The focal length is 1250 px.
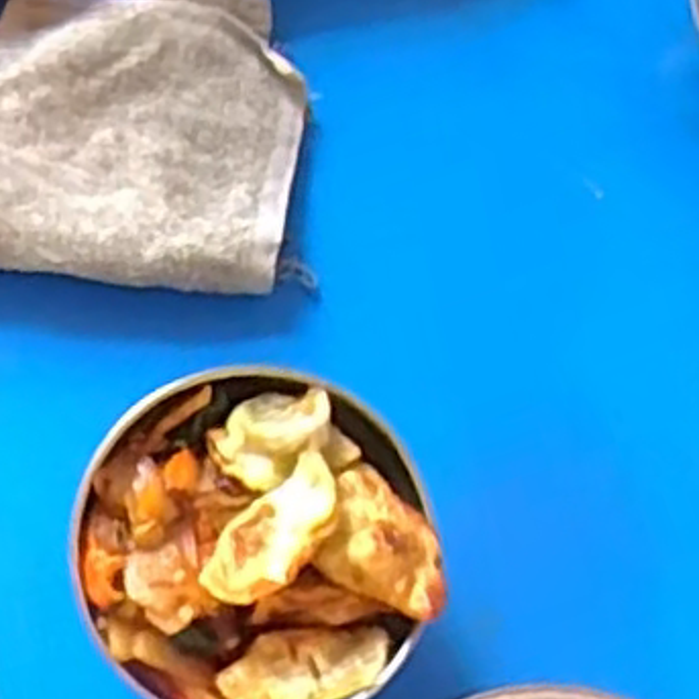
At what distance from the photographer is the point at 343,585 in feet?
1.57

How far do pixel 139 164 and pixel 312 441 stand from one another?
0.17m

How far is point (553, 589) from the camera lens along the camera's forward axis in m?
0.69

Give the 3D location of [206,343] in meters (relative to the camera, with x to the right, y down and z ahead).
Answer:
(-0.067, -0.003, 0.583)

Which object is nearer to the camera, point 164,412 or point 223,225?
point 164,412

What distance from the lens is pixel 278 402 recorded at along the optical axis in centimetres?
52.1

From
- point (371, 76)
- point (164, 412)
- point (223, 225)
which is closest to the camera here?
point (164, 412)

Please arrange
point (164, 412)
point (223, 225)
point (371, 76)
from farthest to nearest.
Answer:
1. point (371, 76)
2. point (223, 225)
3. point (164, 412)

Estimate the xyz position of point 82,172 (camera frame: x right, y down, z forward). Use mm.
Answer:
(-124, -83, 574)

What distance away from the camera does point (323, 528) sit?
0.47 m

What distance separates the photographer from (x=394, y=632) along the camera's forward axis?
49.3 centimetres

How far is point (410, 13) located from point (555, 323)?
0.617ft

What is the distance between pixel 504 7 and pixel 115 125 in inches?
8.75

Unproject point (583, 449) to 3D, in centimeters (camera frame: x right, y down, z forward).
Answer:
(12.8, 5.5, 70.7)

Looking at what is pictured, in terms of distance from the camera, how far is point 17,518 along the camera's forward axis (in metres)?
0.59

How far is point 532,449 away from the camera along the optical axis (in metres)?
0.71

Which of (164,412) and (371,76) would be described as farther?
(371,76)

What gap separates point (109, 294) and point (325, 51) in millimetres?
172

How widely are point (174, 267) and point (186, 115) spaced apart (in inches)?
3.17

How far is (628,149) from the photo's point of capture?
0.70 meters

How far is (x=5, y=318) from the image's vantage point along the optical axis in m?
0.57

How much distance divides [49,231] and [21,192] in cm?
2.3
